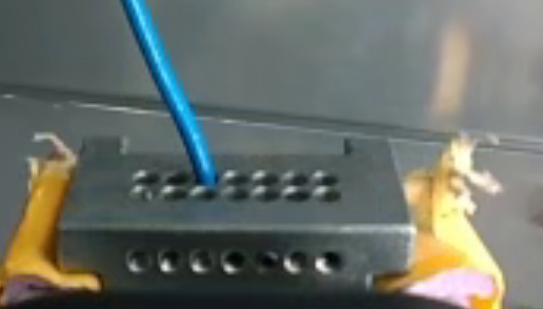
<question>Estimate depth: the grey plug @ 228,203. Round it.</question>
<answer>12 centimeters</answer>
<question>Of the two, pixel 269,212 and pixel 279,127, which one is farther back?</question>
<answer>pixel 279,127</answer>
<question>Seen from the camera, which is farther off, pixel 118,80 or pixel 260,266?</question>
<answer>pixel 118,80</answer>
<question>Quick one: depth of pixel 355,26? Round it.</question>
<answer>21 centimeters</answer>
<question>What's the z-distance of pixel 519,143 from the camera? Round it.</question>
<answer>21 centimeters</answer>
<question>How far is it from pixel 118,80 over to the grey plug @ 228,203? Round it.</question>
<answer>11 centimeters</answer>
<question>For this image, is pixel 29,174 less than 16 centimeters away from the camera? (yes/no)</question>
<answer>no</answer>
